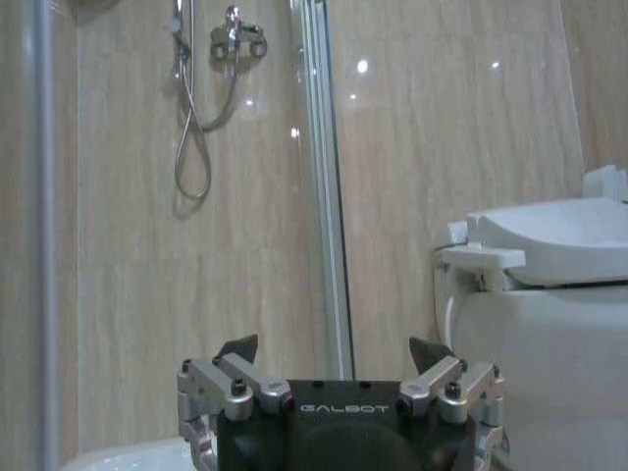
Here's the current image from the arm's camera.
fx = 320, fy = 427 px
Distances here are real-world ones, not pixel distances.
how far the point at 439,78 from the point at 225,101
85.8 centimeters
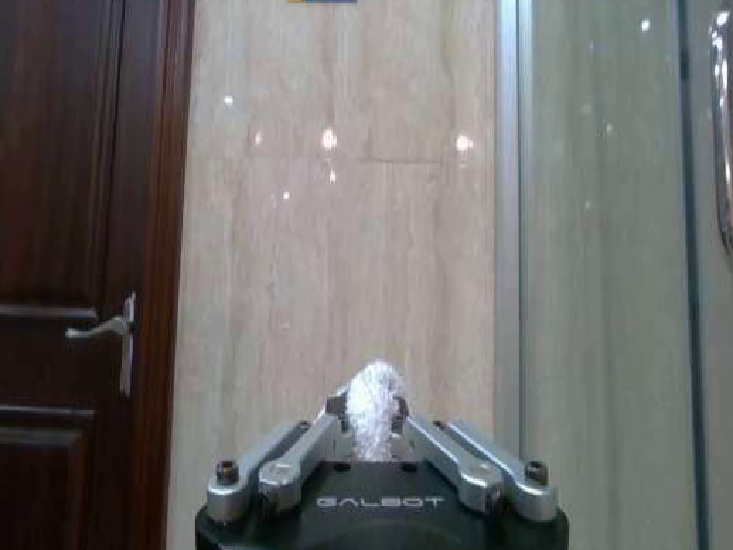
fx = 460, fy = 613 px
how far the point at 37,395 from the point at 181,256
36.6 centimeters
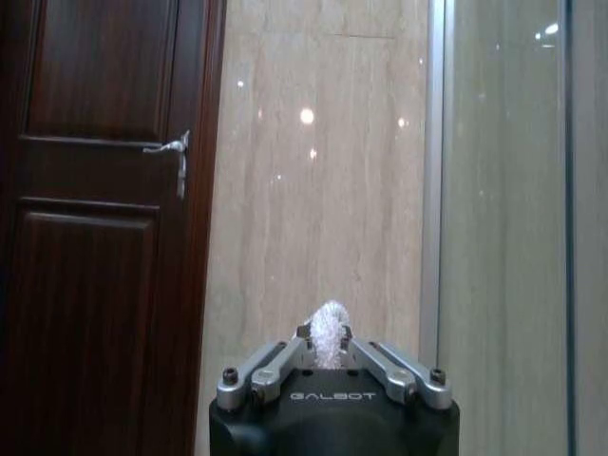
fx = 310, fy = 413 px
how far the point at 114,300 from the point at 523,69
114.0 centimeters
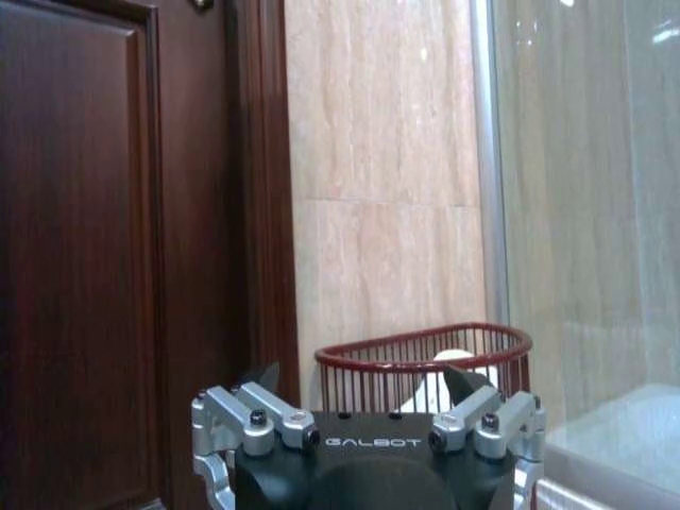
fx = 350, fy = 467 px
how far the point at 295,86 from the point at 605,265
62.9 centimeters
